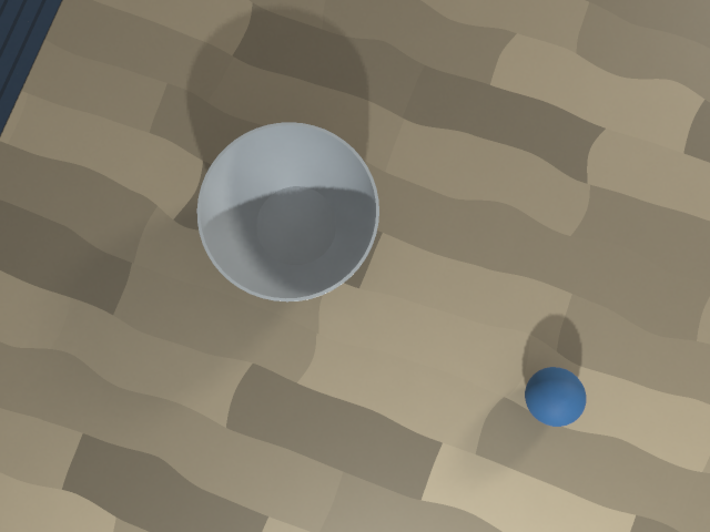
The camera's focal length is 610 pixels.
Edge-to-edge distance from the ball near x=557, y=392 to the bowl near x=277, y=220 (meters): 0.15m
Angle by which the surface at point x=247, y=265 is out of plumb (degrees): 36°
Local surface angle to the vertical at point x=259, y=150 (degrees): 20°
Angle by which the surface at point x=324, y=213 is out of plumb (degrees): 90°
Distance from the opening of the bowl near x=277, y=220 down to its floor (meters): 0.06m
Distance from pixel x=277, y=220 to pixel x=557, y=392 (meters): 0.24m
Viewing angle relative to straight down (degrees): 6°
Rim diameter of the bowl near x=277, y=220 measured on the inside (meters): 0.12m
